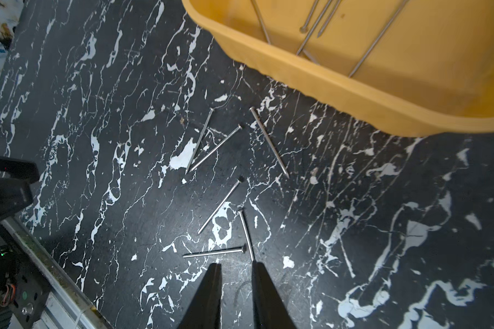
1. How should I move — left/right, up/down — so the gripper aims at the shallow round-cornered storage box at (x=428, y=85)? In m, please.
right 0.147 and up 0.077
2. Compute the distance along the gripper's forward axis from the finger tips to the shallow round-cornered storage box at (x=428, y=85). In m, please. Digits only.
0.092
